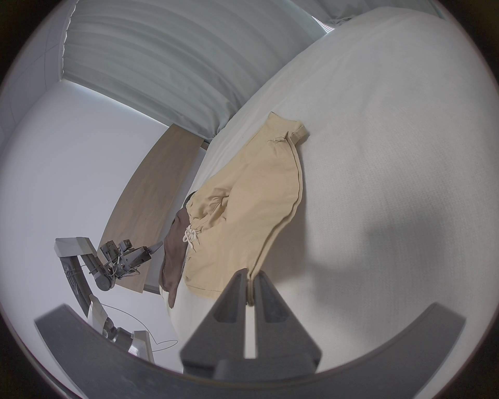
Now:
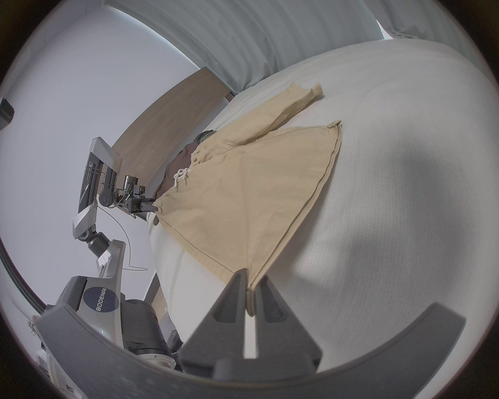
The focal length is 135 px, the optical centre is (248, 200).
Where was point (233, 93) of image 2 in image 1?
[207, 141]
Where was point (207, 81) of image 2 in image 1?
[179, 137]
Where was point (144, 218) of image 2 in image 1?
[156, 293]
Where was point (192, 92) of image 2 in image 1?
[168, 152]
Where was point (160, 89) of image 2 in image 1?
[136, 158]
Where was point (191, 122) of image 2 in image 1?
[176, 183]
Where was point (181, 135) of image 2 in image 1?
[170, 198]
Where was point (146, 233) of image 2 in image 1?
[164, 306]
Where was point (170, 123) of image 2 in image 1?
[156, 190]
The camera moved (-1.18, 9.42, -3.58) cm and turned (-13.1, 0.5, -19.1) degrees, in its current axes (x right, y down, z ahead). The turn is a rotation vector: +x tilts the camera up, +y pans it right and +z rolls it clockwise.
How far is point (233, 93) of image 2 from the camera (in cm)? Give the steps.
Same point in image 1: (207, 141)
Lens distortion: too large to triangulate
Depth ≈ 121.6 cm
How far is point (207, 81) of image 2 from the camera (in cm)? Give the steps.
Same point in image 1: (179, 137)
Lens distortion: too large to triangulate
Depth ≈ 103.7 cm
